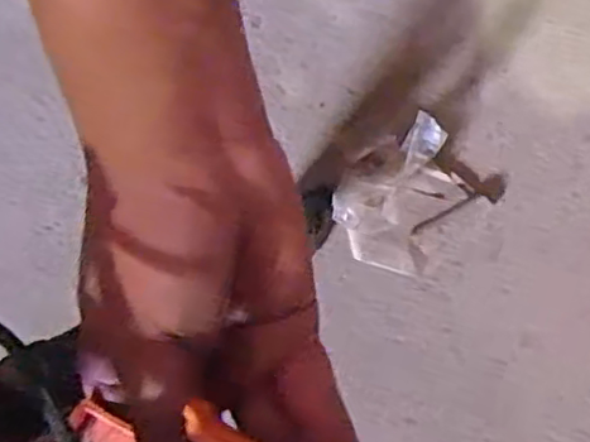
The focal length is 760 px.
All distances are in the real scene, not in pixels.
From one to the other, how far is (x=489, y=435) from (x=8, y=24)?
1.178 feet

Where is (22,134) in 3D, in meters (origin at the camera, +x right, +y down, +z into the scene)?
(-0.156, -0.051, 0.469)

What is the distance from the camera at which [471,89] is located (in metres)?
0.422

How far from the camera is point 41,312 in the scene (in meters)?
0.481

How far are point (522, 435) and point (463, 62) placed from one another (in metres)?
0.208

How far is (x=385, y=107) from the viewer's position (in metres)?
0.429

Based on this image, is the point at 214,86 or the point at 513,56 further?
the point at 513,56

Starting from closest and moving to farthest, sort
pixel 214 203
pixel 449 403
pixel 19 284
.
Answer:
1. pixel 214 203
2. pixel 449 403
3. pixel 19 284

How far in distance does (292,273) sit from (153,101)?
0.073m

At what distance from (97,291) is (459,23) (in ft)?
0.915

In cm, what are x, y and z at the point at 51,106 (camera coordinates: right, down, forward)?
(-14.2, -6.8, 47.3)

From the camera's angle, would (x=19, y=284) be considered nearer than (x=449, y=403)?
No

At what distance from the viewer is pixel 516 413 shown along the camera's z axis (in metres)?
0.390

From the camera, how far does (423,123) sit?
15.35 inches

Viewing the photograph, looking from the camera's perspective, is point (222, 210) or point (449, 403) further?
point (449, 403)

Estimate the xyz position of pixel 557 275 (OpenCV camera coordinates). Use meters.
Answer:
(0.141, 0.030, 0.397)

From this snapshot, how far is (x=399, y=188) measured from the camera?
0.403 metres

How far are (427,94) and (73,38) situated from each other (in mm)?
227

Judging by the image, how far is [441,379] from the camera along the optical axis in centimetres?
39.6

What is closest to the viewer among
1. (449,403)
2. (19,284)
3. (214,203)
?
(214,203)

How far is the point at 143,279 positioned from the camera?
0.780 ft

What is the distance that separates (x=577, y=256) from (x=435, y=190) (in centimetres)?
8.6

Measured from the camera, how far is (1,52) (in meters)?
0.468
